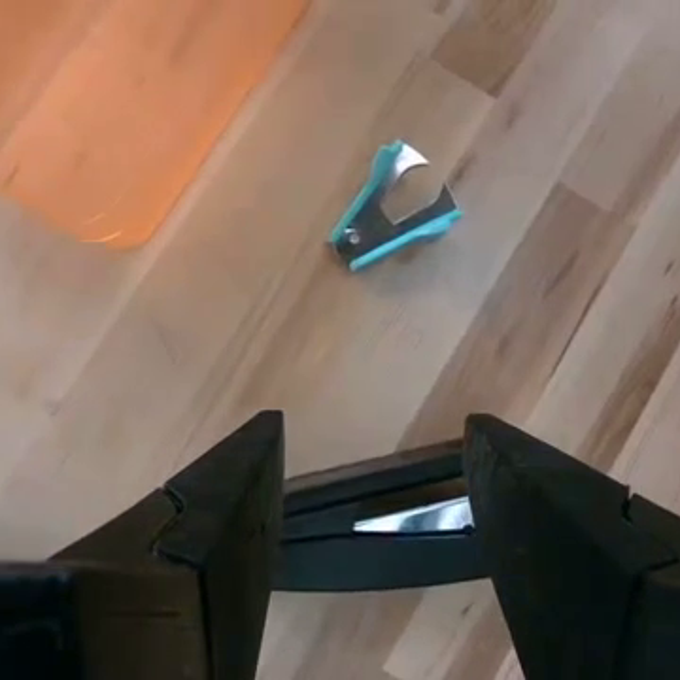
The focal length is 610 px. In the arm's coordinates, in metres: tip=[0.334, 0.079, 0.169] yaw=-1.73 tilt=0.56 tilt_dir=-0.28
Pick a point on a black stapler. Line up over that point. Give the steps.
Black stapler: at (373, 514)
Spot straight below the gripper: (320, 467)
Error right in the image ≈ 0.019 m
Error up in the image ≈ -0.018 m
Image right, in the arm's axes = (cos(yaw), sin(yaw)) = (cos(-1.73), sin(-1.73)) = (-0.159, -0.987)
Image up, in the arm's axes = (-sin(yaw), cos(yaw)) = (0.987, -0.159)
Move = error right × image right + error up × image up = 0.019 × (-0.159, -0.987) + (-0.018) × (0.987, -0.159) = (-0.021, -0.016) m
New position = tip + move = (0.334, 0.079) + (-0.021, -0.016) = (0.313, 0.063) m
Length of the move = √((-0.021)² + (-0.016)²) = 0.026 m
Lined up before the move (within 0.02 m)? 0.026 ≥ 0.02, so no
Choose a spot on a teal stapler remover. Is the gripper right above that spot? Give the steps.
Teal stapler remover: at (388, 204)
Spot straight below the gripper: (320, 467)
Error right in the image ≈ 0.030 m
Error up in the image ≈ 0.119 m
Image right, in the arm's axes = (cos(yaw), sin(yaw)) = (cos(-1.73), sin(-1.73)) = (-0.159, -0.987)
Image up, in the arm's axes = (-sin(yaw), cos(yaw)) = (0.987, -0.159)
Move = error right × image right + error up × image up = 0.030 × (-0.159, -0.987) + 0.119 × (0.987, -0.159) = (0.113, -0.049) m
New position = tip + move = (0.334, 0.079) + (0.113, -0.049) = (0.447, 0.030) m
Length of the move = √(0.113² + (-0.049)²) = 0.123 m
Lined up (within 0.02 m)? 0.123 ≥ 0.02, so no
